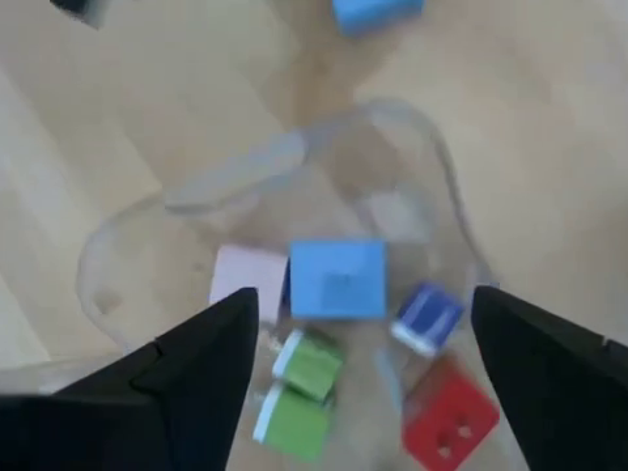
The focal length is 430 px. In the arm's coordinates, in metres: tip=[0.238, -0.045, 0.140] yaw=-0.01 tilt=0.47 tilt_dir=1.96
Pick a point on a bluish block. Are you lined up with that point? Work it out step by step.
Bluish block: at (432, 309)
Where the gripper would land: (396, 281)
Error right in the picture ≈ 0.020 m
Error up in the picture ≈ -0.014 m
Picture right, in the arm's axes = (cos(yaw), sin(yaw)) = (cos(-0.01), sin(-0.01)) = (1.000, -0.010)
Picture up, in the arm's axes = (-sin(yaw), cos(yaw)) = (0.010, 1.000)
Move = error right × picture right + error up × picture up = 0.020 × (1.000, -0.010) + (-0.014) × (0.010, 1.000) = (0.020, -0.014) m
Target = tip + move = (0.238, -0.045) + (0.020, -0.014) = (0.258, -0.059) m
Distance to move = √(0.020² + (-0.014)²) = 0.024 m
Lined up (within 0.02 m)? 0.024 ≥ 0.02, so no
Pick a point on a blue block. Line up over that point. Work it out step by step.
Blue block: at (336, 267)
Where the gripper would land: (396, 281)
Error right in the picture ≈ -0.033 m
Error up in the picture ≈ 0.009 m
Picture right, in the arm's axes = (cos(yaw), sin(yaw)) = (cos(-0.01), sin(-0.01)) = (1.000, -0.010)
Picture up, in the arm's axes = (-sin(yaw), cos(yaw)) = (0.010, 1.000)
Move = error right × picture right + error up × picture up = -0.033 × (1.000, -0.010) + 0.009 × (0.010, 1.000) = (-0.033, 0.009) m
Target = tip + move = (0.238, -0.045) + (-0.033, 0.009) = (0.205, -0.036) m
Distance to move = √((-0.033)² + 0.009²) = 0.034 m
Already lined up (within 0.02 m)? 0.034 ≥ 0.02, so no
